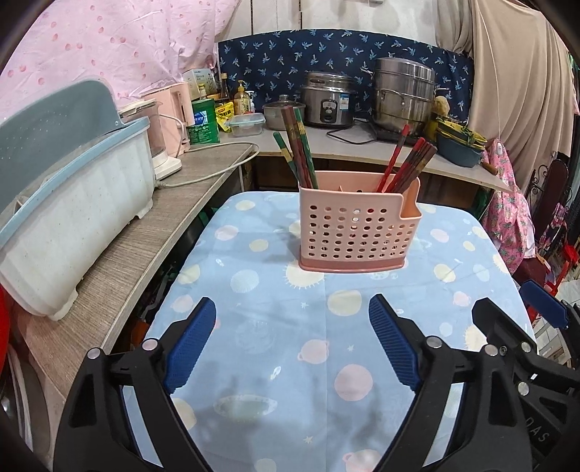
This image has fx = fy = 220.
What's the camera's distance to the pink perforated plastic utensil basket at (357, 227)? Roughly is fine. 30cm
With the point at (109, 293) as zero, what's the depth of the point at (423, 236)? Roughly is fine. 17cm
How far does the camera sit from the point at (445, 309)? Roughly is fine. 28cm
